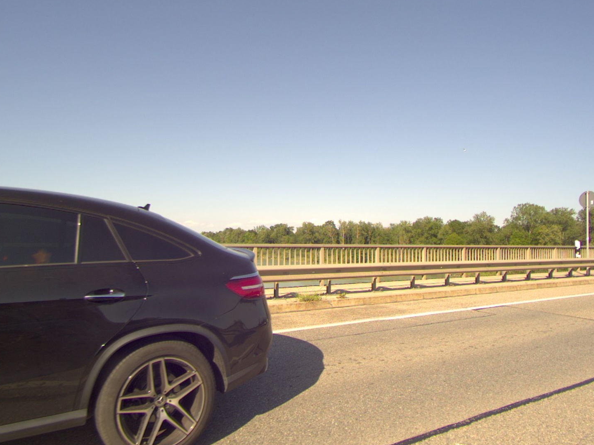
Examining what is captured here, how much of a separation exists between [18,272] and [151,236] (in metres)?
0.81

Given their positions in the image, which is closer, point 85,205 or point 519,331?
point 85,205

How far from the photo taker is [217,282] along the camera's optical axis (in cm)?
288

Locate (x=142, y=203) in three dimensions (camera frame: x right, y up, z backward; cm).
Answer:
(-115, 14, -292)

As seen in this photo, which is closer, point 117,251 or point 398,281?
point 117,251

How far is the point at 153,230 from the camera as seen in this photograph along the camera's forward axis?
8.77ft

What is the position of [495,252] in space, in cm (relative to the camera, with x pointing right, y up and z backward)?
(675, -99, -1454)

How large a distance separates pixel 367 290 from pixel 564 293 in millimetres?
5397

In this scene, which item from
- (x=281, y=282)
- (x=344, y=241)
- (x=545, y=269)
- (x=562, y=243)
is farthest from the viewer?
(x=562, y=243)

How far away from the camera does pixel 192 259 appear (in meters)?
2.84

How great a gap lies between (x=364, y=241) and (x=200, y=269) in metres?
8.60

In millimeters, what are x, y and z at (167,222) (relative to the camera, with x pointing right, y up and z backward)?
(-898, -1, -2758)

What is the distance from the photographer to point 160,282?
2.50 m

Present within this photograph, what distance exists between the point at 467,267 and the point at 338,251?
3.47m

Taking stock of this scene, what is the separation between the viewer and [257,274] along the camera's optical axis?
2.98m

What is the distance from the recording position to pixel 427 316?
24.0 feet

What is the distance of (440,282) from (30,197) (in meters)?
10.3

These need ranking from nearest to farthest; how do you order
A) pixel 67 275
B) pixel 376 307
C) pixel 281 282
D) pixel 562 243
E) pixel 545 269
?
1. pixel 67 275
2. pixel 281 282
3. pixel 376 307
4. pixel 545 269
5. pixel 562 243

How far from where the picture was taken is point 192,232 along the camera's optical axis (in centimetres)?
294

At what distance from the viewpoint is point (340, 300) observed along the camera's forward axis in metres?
8.21

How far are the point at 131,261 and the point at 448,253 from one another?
1211 centimetres

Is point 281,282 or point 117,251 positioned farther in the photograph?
point 281,282

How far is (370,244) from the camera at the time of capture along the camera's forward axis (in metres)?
11.1
